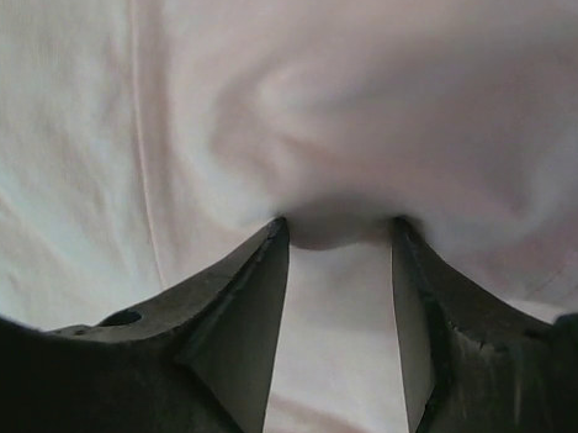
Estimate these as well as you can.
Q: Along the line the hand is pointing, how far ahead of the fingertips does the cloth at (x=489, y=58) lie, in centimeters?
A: 1.8 cm
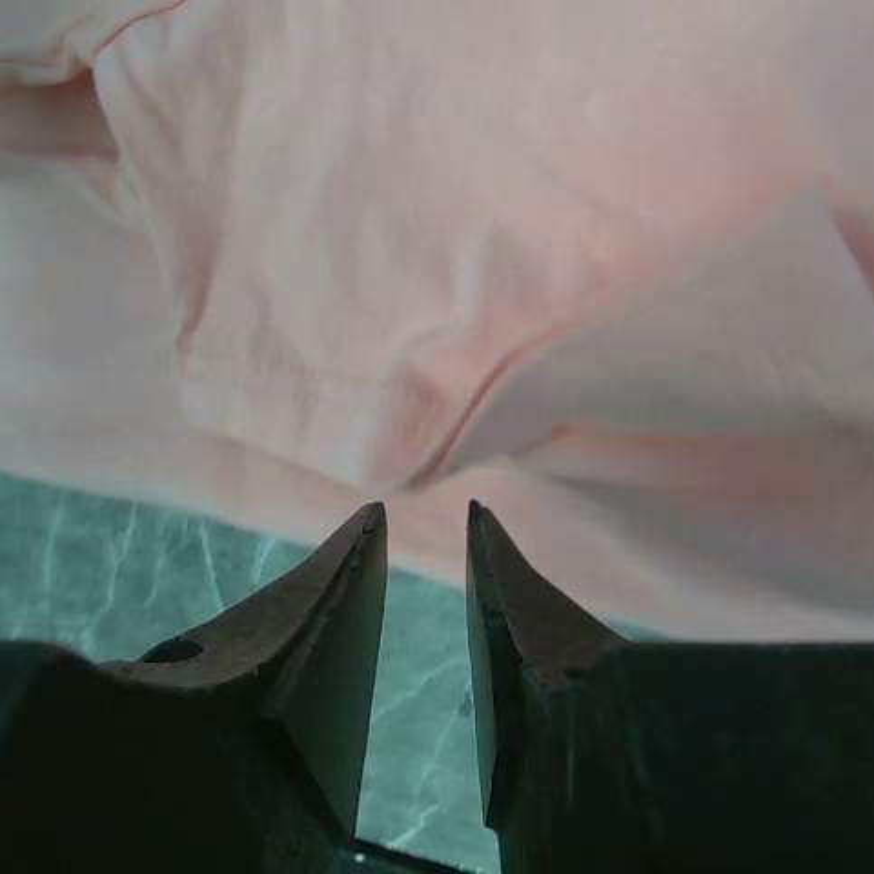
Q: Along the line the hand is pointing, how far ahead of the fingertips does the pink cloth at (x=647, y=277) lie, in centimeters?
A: 4.8 cm
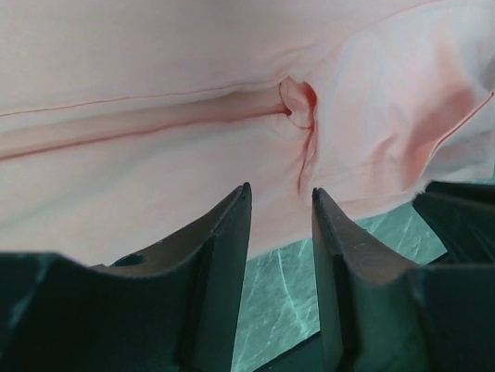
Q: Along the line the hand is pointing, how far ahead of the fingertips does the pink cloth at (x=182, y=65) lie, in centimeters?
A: 6.9 cm
